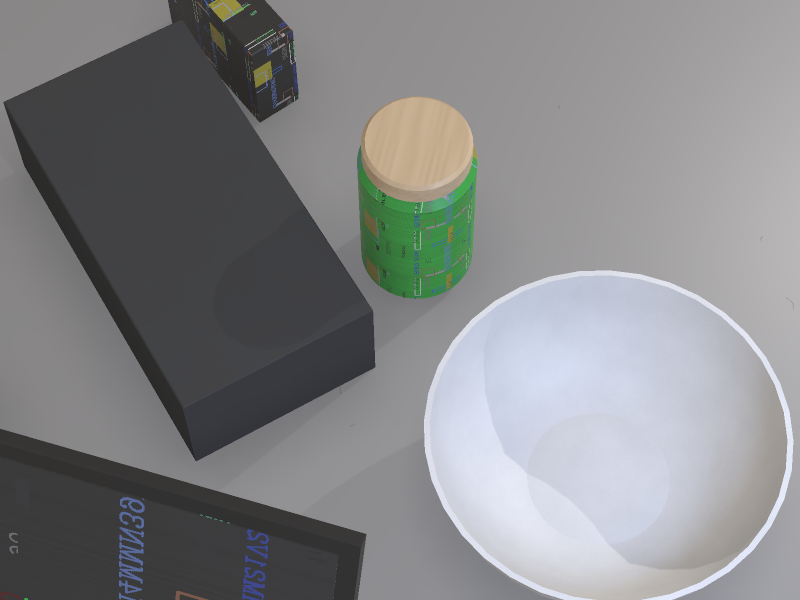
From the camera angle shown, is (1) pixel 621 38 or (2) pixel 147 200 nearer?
(2) pixel 147 200

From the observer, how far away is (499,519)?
3.334ft

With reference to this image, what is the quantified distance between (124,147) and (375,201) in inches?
5.93

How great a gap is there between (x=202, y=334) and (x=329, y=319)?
2.61 inches

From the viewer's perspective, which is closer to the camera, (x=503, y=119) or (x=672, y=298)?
(x=672, y=298)

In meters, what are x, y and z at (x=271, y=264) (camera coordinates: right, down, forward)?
(-0.068, -0.019, 1.027)

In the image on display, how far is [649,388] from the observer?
1054 millimetres

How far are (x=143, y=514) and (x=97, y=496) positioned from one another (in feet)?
0.069

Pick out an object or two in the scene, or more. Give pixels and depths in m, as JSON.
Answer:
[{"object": "box", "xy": [193, 238], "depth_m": 1.035}, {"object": "jar", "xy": [417, 197], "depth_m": 0.997}]

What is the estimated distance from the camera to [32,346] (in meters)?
1.082

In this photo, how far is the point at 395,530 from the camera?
102.8 cm

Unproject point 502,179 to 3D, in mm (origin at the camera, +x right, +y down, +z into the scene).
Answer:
(60, -70, 1132)

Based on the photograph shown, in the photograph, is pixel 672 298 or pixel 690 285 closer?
pixel 672 298

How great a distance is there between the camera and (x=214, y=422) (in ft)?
3.348

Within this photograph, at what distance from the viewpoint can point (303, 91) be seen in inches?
45.75

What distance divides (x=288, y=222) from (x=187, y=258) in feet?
0.188

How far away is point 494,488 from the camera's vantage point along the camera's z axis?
40.45 inches

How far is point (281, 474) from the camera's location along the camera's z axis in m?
1.044
